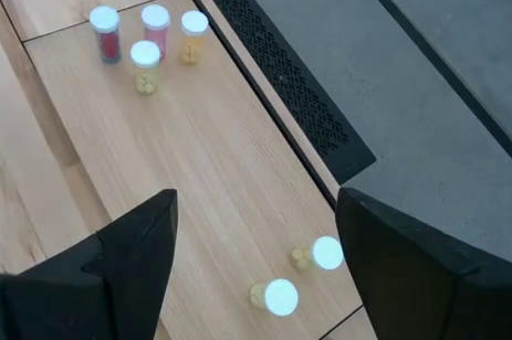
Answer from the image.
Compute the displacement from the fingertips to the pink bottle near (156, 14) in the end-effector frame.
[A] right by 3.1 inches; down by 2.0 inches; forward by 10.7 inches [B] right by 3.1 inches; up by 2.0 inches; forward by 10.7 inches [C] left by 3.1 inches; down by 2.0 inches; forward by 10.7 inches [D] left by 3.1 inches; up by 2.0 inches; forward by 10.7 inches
D

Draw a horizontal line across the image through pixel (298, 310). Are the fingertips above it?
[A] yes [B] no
A

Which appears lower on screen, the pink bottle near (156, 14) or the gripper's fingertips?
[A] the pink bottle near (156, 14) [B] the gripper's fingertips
B

